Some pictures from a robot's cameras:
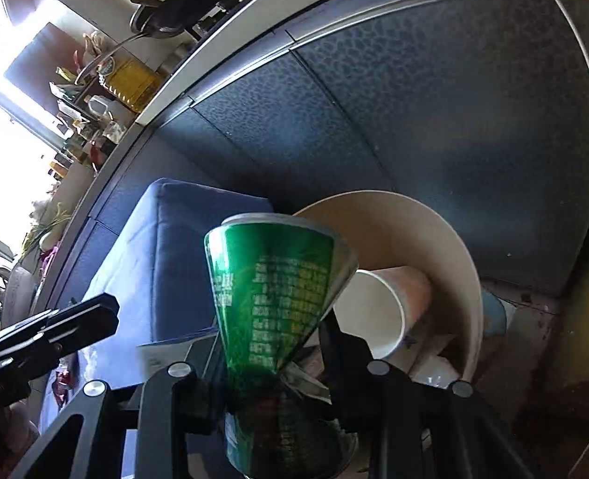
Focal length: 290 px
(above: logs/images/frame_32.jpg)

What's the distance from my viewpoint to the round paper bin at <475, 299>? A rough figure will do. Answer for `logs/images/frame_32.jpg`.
125 millimetres
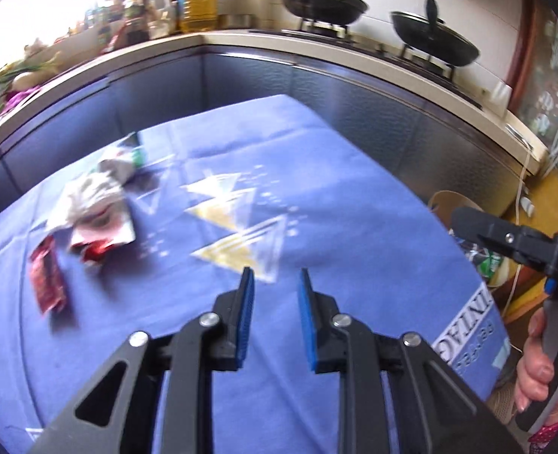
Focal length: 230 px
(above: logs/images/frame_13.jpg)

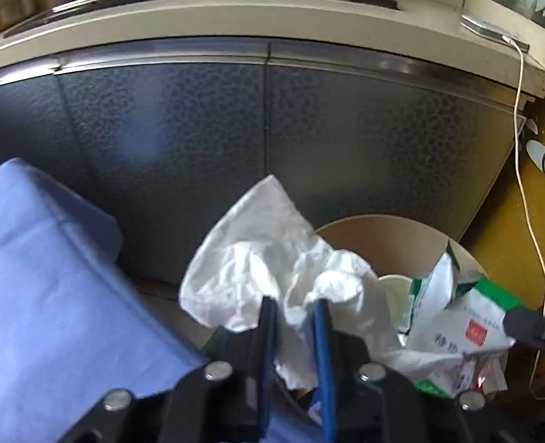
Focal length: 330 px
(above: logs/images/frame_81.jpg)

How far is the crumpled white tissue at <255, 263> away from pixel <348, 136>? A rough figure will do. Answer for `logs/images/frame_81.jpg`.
368 millimetres
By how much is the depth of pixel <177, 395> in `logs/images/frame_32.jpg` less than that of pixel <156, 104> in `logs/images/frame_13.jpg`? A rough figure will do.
564 millimetres
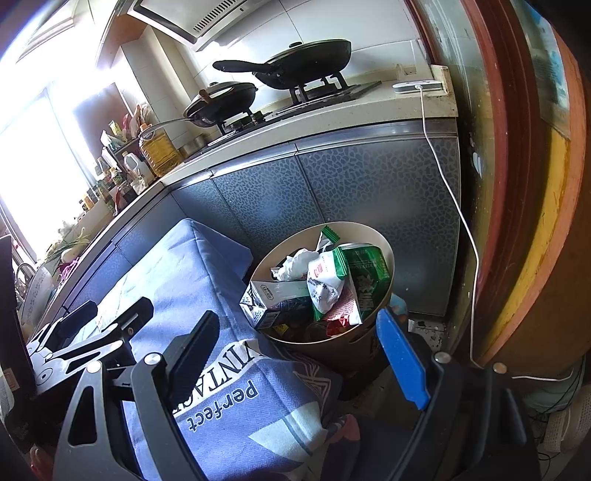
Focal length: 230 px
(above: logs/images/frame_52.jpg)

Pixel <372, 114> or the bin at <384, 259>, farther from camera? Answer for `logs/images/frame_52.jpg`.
pixel <372, 114>
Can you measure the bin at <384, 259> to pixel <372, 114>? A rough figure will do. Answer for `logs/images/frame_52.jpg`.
275 millimetres
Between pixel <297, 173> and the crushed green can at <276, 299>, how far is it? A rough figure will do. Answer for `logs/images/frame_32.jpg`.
610 millimetres
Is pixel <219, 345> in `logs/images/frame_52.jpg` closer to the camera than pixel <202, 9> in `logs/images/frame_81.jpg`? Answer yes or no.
yes
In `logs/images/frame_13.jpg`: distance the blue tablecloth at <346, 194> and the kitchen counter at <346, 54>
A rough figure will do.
447 millimetres
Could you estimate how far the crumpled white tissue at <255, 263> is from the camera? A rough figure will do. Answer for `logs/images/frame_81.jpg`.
127 millimetres
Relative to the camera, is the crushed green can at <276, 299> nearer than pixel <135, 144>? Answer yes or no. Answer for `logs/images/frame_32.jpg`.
yes
